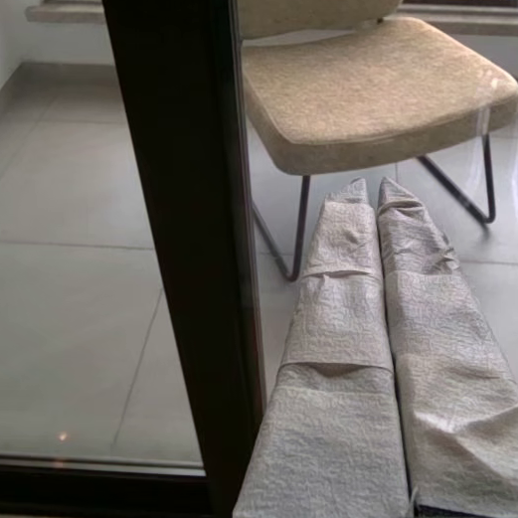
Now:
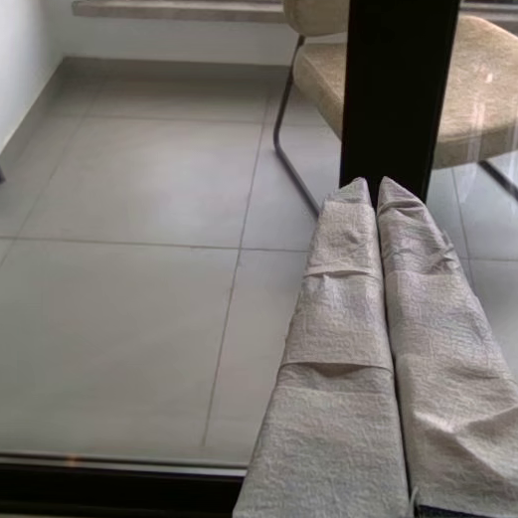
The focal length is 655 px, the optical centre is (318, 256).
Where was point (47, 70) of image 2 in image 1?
[0, 75]
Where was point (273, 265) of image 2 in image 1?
hidden
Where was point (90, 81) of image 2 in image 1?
[47, 86]
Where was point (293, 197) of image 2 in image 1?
hidden
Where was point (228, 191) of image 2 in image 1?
hidden
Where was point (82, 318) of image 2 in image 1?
[11, 318]
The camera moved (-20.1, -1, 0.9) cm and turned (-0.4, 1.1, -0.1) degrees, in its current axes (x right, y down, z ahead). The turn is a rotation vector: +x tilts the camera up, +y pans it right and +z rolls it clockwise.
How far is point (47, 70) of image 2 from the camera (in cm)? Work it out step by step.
Same point in image 1: (0, 75)
Lens distortion: small
Corrected for the turn = (0, 75) rotated by (0.4, -1.1, 0.1) degrees = (-16, 68)
Disparity in x = -16 - 47 = -63 px
Pixels from centre = -16 - 318 = -334 px
Depth = (focal length * move right - pixels from centre * move ahead) / disparity = (655 * (-20.1) - (-334) * 0.9) / (-63) = (-13165.5 - (-300.6)) / (-63) = -12864.9 / (-63) = 204.2 cm
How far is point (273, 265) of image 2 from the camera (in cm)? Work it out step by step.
Same point in image 1: hidden, so can't triangulate
Depth ~ 162.3 cm
